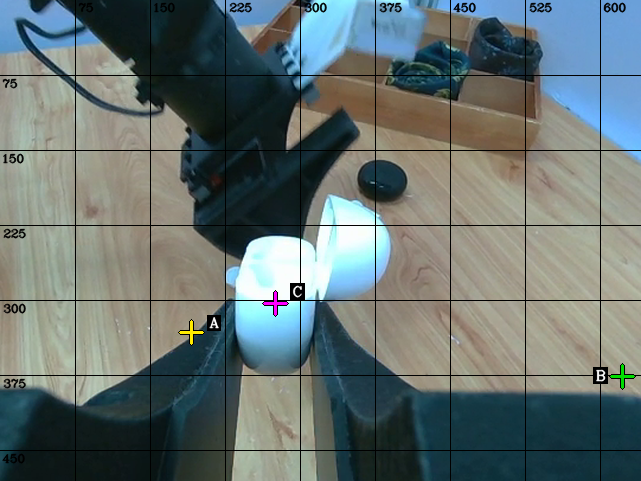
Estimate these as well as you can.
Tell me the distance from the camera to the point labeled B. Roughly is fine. 0.35 metres
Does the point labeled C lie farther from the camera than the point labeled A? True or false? false
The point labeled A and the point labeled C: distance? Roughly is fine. 0.25 metres
